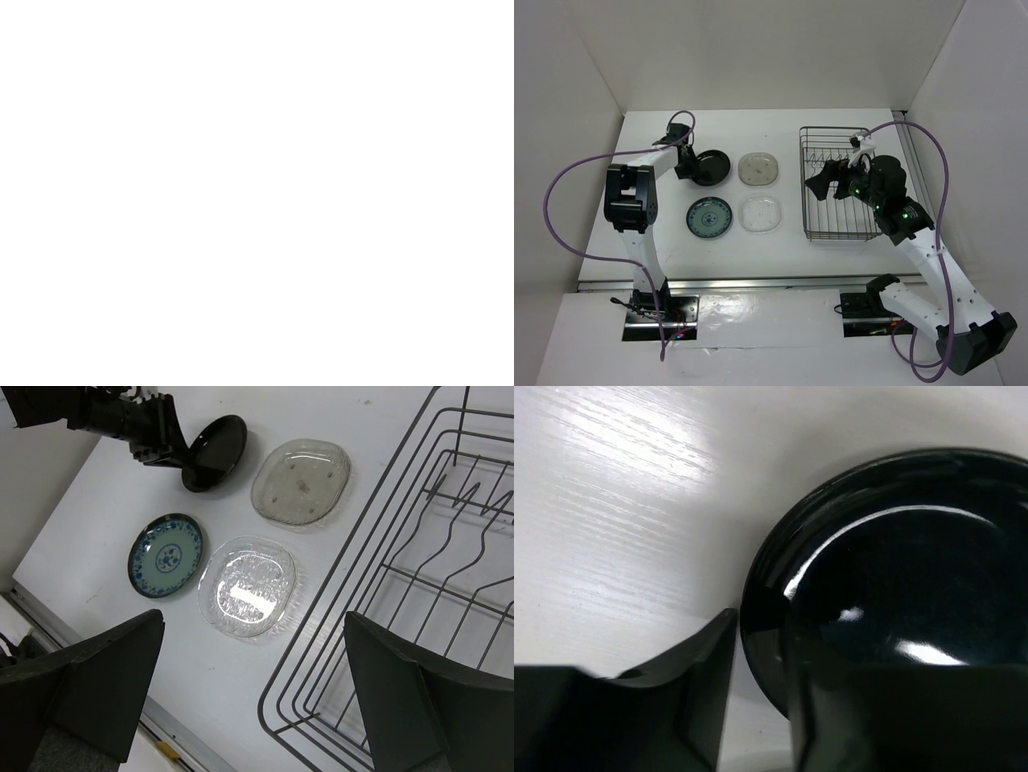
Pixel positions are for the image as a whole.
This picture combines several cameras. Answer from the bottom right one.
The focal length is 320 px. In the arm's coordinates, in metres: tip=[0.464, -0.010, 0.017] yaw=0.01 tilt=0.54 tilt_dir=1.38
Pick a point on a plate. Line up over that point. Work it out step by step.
Plate: at (900, 587)
Spot straight below the gripper: (758, 617)
Offset right in the image ~ 0.066 m
Offset up in the image ~ 0.014 m
Image right, in the arm's axes = (cos(yaw), sin(yaw)) = (cos(0.01), sin(0.01)) = (1.000, 0.010)
Image up, in the arm's axes = (-sin(yaw), cos(yaw)) = (-0.010, 1.000)
Move = offset right * image right + offset up * image up = 0.066 * (1.000, 0.010) + 0.014 * (-0.010, 1.000) = (0.066, 0.015) m
Target = tip + move = (0.464, -0.010) + (0.066, 0.015) = (0.530, 0.005) m
Length of the move = sqrt(0.066**2 + 0.015**2) = 0.068 m
Lined up before the move (within 0.02 m)? 0.068 >= 0.02, so no
